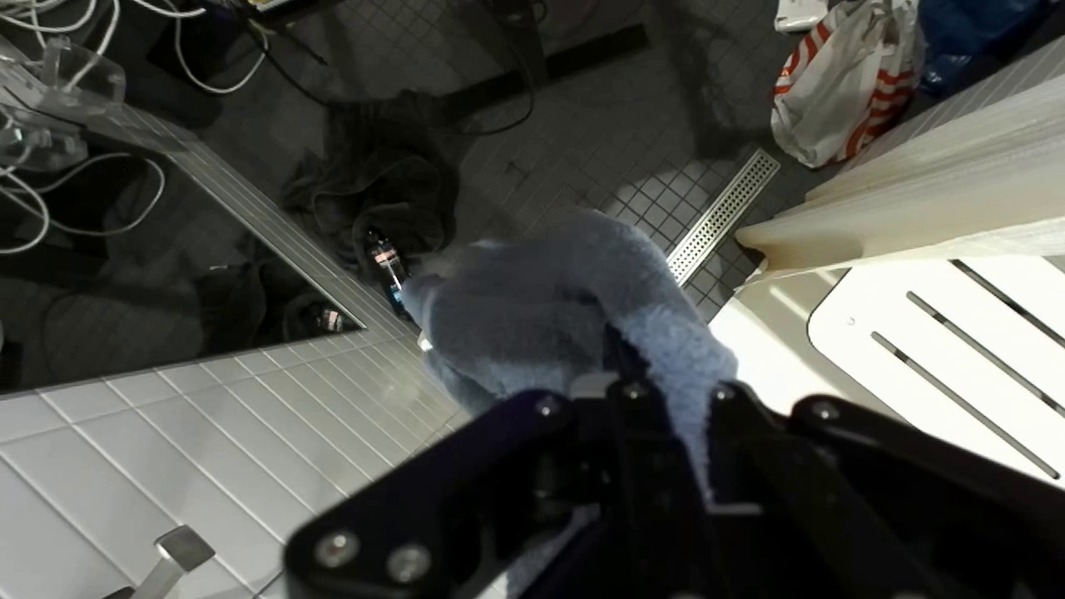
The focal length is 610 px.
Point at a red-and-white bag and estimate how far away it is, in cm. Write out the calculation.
Position in the image: (849, 77)
Opposite edges: (802, 39), (898, 110)
Size in the image = sqrt((898 - 802)**2 + (110 - 39)**2) = 119 px
Real size ~ 27.2 cm
Depth = focal length * real size / size in the image = 610 * 27.2 / 119 = 139.4 cm
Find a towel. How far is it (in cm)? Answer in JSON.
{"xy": [516, 314], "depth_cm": 19.9}
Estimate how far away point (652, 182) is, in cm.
159.2
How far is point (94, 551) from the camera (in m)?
0.46
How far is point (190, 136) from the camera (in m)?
1.74
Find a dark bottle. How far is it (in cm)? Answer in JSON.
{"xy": [383, 252], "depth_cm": 158.3}
